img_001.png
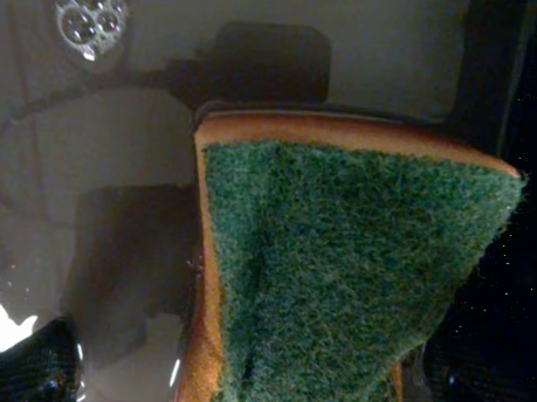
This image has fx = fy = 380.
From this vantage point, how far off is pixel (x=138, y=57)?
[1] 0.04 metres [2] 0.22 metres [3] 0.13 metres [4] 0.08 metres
[4] 0.08 metres

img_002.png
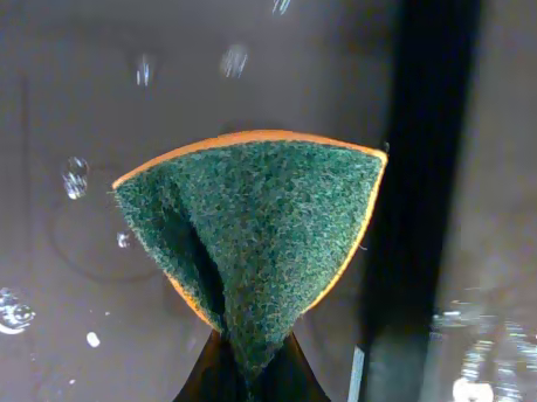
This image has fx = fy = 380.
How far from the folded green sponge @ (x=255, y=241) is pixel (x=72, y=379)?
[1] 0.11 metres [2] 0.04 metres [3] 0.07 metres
[1] 0.11 metres

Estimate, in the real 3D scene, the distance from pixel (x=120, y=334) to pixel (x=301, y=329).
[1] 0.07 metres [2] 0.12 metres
[1] 0.07 metres

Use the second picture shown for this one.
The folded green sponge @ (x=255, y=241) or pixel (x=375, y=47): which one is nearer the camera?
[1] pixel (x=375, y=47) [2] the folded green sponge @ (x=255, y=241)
[2] the folded green sponge @ (x=255, y=241)

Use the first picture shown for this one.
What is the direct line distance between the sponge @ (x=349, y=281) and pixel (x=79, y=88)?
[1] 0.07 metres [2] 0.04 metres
[1] 0.07 metres

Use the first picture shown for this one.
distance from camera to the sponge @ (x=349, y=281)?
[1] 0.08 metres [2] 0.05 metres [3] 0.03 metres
[1] 0.08 metres

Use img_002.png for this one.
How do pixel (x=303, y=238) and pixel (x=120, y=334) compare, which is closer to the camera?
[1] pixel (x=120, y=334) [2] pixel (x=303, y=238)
[2] pixel (x=303, y=238)

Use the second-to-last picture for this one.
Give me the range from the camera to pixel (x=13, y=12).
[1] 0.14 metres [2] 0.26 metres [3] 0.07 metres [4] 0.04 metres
[3] 0.07 metres

